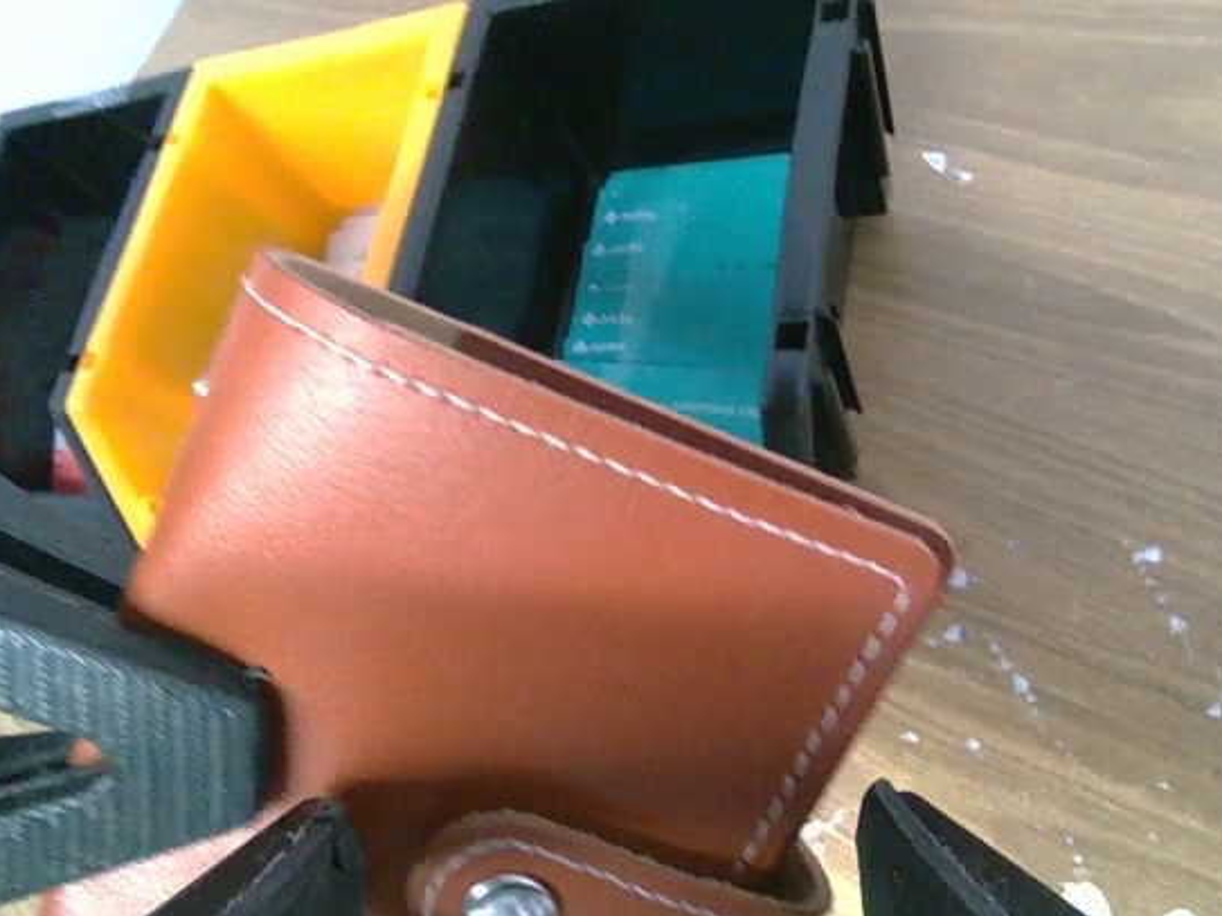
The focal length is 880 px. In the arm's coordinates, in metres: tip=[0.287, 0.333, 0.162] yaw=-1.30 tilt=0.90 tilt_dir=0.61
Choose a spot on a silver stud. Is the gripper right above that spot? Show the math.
Silver stud: pixel (505, 914)
Spot straight below the gripper: (613, 846)
Gap right in the picture ~ -0.007 m
Gap up in the picture ~ -0.006 m
Picture right, in the arm's axes = (cos(yaw), sin(yaw)) = (cos(-1.30), sin(-1.30)) = (0.267, -0.964)
Picture up, in the arm's axes = (-sin(yaw), cos(yaw)) = (0.964, 0.267)
Move = gap right * picture right + gap up * picture up = -0.007 * (0.267, -0.964) + (-0.006) * (0.964, 0.267) = (-0.008, 0.005) m
Goal = tip + move = (0.287, 0.333) + (-0.008, 0.005) = (0.279, 0.338) m
Distance to move = sqrt((-0.008)**2 + 0.005**2) = 0.009 m
Lined up (within 0.02 m)? 0.009 < 0.02, so yes
